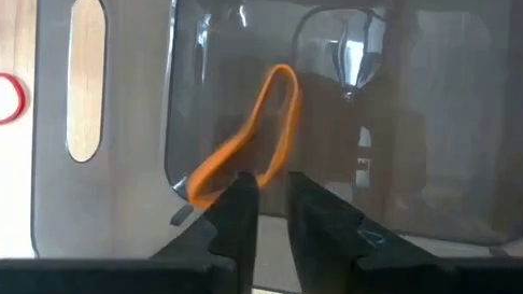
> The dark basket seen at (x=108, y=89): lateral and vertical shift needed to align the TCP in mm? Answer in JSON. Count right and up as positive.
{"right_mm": -80, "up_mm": 10}
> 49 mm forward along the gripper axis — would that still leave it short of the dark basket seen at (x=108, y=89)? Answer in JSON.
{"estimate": true}
